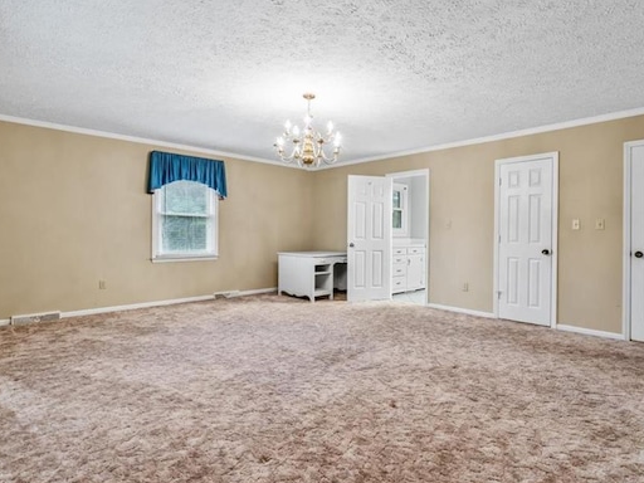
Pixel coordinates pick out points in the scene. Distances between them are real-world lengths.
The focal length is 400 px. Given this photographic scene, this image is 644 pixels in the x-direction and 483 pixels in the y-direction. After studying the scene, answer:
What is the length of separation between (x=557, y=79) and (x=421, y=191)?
5373 mm

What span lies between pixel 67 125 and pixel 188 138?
1.48 meters

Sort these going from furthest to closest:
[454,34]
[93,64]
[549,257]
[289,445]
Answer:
[549,257] > [93,64] > [454,34] > [289,445]

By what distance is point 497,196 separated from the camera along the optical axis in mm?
5279

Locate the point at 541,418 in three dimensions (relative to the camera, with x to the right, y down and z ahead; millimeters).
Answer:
(1365, 1095, 2435)

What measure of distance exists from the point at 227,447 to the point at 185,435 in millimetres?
285

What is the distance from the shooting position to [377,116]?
4.50 meters

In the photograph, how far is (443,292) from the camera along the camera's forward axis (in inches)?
233

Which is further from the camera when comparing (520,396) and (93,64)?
(93,64)

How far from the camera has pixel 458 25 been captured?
98.5 inches

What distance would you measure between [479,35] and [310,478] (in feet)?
9.34

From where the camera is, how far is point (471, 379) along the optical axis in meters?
3.08

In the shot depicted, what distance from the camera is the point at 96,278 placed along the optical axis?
5.50 meters

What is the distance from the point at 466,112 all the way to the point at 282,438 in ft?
12.4

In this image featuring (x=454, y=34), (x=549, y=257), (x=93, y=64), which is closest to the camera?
(x=454, y=34)

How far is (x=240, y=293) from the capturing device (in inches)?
275

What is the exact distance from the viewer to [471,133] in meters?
5.26

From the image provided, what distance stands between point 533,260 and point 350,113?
296 cm

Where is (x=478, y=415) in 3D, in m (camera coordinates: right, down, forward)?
(0.98, 1.09, 2.47)

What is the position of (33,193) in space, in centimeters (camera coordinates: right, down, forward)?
(-358, -61, 502)

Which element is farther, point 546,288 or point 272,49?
point 546,288

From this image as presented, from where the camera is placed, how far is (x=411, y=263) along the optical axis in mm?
7893

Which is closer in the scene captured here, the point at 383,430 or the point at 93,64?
the point at 383,430
